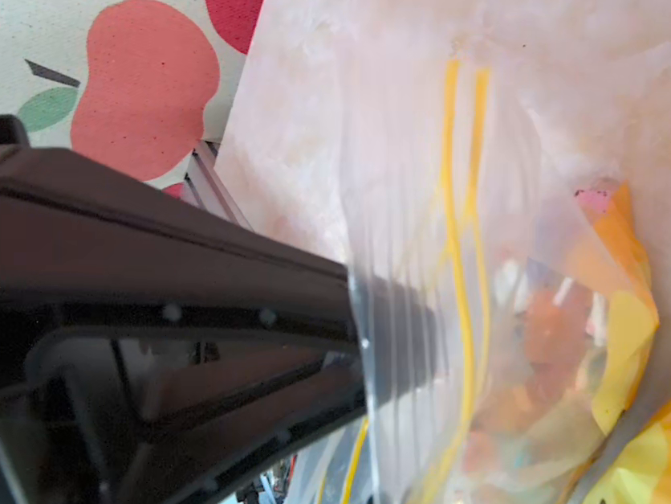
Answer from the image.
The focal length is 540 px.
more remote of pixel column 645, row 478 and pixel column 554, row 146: Pixel column 554, row 146.
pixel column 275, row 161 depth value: 46.4 cm.
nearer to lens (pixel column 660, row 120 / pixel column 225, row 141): Pixel column 660, row 120.
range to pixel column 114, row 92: 55.9 cm.
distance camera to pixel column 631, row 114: 20.9 cm.
